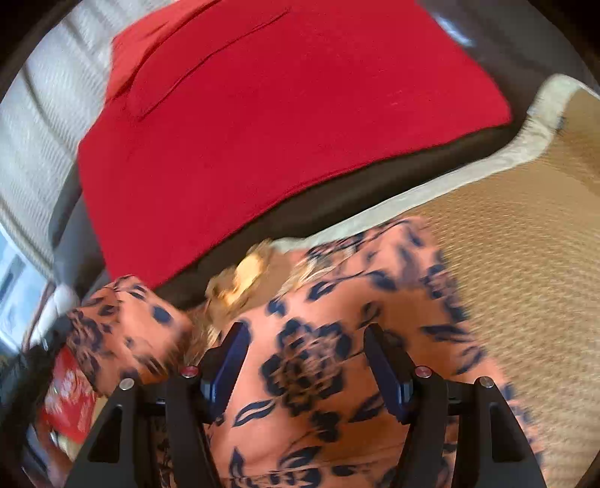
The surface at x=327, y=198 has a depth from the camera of 0.295 m.
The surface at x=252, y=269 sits 0.262 m from the camera.
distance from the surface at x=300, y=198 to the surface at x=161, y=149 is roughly 0.266 m
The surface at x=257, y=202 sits 0.309 m from the camera.
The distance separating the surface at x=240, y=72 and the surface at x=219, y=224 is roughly 0.251 m.
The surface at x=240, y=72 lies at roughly 0.261 m from the camera.
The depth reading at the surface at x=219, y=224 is 0.327 m.
